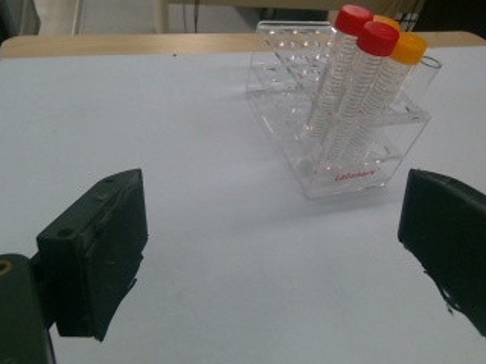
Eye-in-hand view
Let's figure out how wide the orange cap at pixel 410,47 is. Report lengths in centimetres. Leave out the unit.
1.7

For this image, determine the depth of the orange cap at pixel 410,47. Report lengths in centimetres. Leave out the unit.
19.0

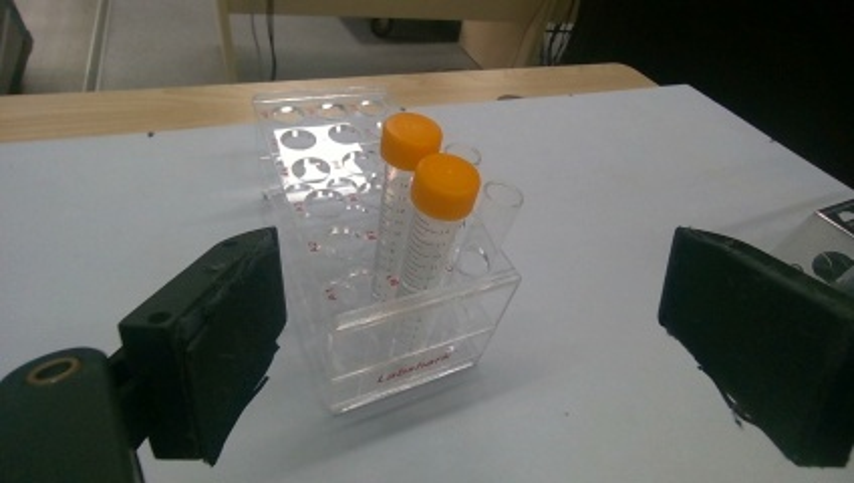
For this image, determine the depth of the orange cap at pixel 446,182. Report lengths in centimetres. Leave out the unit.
13.2

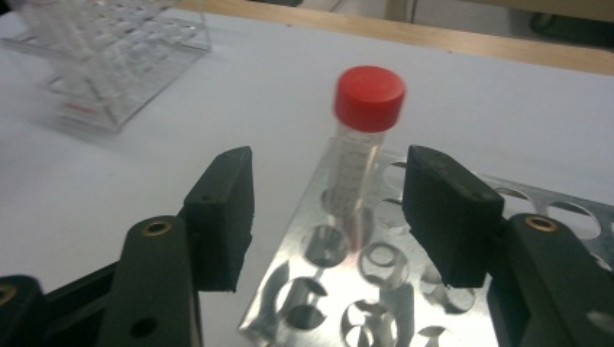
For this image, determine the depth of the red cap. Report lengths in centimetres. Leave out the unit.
9.3

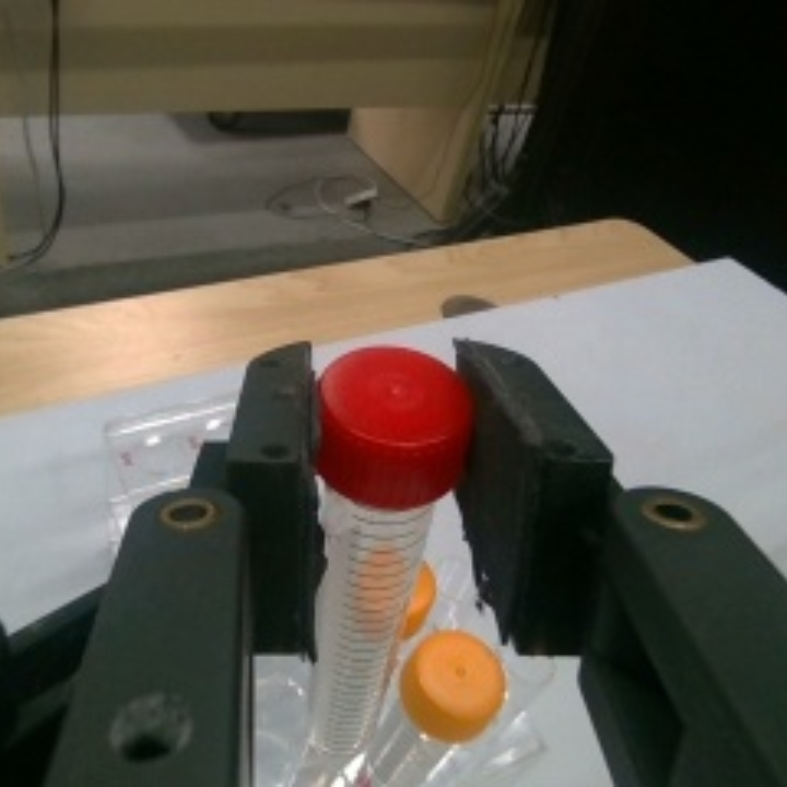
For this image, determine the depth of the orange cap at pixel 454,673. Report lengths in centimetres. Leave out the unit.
14.9

